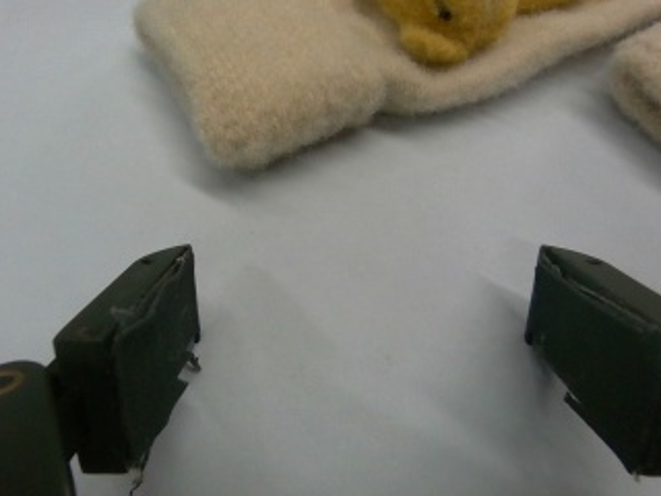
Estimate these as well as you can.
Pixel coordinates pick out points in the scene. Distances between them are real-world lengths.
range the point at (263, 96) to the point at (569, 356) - 90 mm
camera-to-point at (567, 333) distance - 80 mm
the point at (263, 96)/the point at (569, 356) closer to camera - the point at (569, 356)
